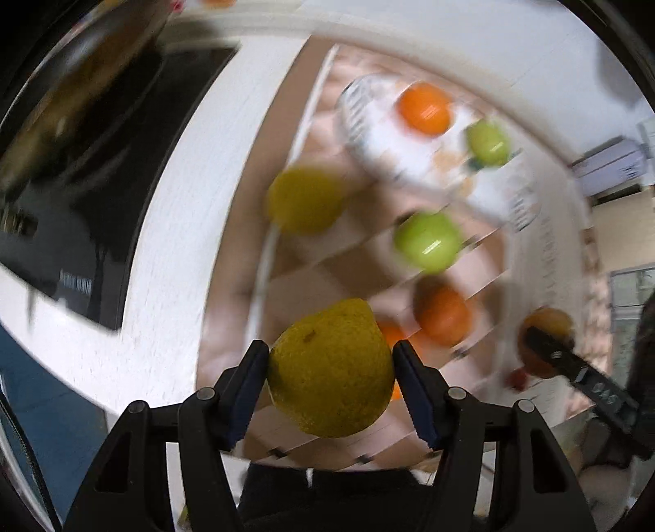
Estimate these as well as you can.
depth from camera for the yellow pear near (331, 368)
9.5 cm.
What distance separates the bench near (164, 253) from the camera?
19.2 cm.
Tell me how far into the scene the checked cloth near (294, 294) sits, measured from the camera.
20.6 cm.
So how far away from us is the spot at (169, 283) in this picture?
19.0 cm.
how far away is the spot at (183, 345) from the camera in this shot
18.6 cm.
